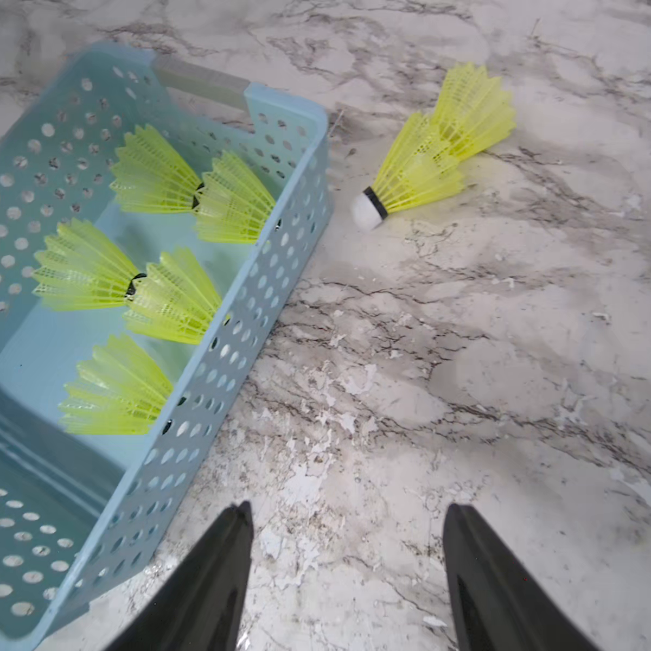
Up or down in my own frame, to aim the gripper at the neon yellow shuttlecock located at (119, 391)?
It's down.

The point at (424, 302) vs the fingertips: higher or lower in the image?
In the image, the point at (424, 302) appears higher than the fingertips.

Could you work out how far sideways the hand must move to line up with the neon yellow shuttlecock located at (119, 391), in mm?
Just about 131mm to the left.

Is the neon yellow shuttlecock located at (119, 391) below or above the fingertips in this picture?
In the picture, the neon yellow shuttlecock located at (119, 391) is above the fingertips.

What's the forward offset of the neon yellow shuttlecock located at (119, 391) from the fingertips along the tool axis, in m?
I'd say 0.11m.

